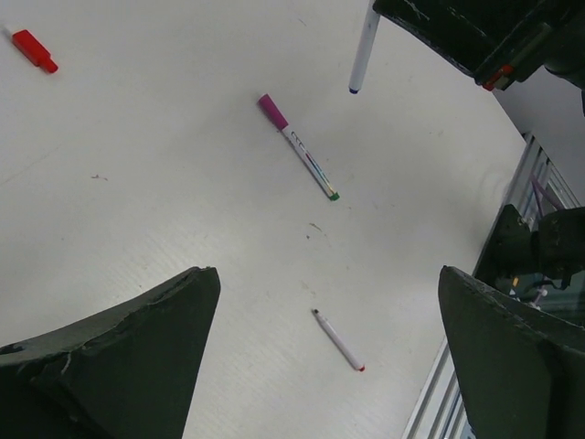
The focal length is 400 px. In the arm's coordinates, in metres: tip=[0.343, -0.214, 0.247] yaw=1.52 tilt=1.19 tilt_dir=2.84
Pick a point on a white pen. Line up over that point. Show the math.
White pen: at (327, 328)
Spot straight below the gripper: (181, 298)
Offset right in the picture ≈ 0.150 m
Offset up in the picture ≈ -0.025 m
Picture right, in the arm's axes = (cos(yaw), sin(yaw)) = (cos(1.52), sin(1.52)) = (0.051, 0.999)
Picture up, in the arm's axes = (-sin(yaw), cos(yaw)) = (-0.999, 0.051)
Move = offset right · picture right + offset up · picture up = 0.150 · (0.051, 0.999) + (-0.025) · (-0.999, 0.051) = (0.033, 0.149) m
Goal = tip + move = (0.343, -0.214) + (0.033, 0.149) = (0.376, -0.065) m
Length of the move = √(0.033² + 0.149²) = 0.153 m
Lined up before the move (within 0.02 m)? 0.153 ≥ 0.02, so no
